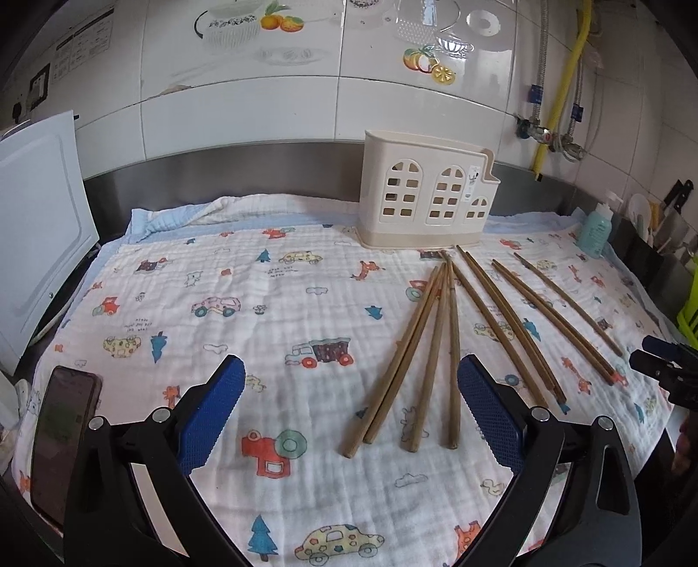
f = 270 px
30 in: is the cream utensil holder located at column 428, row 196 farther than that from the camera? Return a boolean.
False
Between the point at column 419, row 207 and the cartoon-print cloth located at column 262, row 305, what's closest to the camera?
The cartoon-print cloth located at column 262, row 305.
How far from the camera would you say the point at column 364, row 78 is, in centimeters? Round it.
33 cm.
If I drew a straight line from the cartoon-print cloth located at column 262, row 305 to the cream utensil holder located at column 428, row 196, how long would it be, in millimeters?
225 mm.
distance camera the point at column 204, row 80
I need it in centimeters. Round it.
27 cm.
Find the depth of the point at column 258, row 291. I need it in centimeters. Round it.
26 cm.
